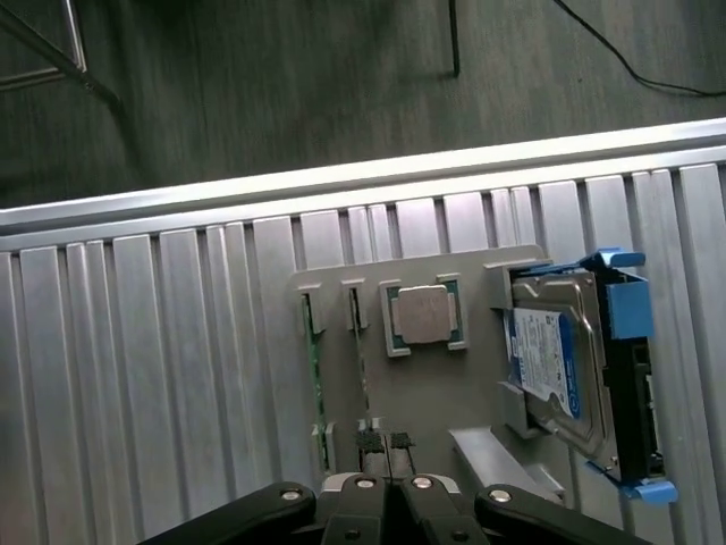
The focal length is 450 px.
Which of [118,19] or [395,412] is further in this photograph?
[118,19]

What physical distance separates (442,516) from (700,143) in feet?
1.379

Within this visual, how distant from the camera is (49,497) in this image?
0.365 m

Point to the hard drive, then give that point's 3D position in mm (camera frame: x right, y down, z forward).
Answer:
[556, 363], at (115, 51, 263)

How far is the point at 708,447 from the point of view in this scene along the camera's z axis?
14.34 inches

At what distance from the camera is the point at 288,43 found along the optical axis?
1.247m

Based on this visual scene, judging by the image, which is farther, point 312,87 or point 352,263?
point 312,87

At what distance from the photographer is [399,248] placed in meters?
0.374

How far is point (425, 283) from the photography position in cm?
36.2

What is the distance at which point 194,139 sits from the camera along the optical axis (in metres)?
1.228

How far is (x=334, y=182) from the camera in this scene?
1.221ft

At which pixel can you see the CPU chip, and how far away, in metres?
[422,315], 0.346 metres

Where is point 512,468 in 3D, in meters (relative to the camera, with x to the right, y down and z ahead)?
(0.094, 0.119, 0.277)

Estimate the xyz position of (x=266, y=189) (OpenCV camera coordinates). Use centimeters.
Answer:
(-8.0, -7.4, 37.3)

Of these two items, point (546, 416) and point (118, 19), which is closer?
point (546, 416)

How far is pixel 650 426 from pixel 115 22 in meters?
1.548

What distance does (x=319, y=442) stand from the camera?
1.103 ft

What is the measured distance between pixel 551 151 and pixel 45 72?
1.244 m

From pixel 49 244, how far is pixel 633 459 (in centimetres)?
43.9
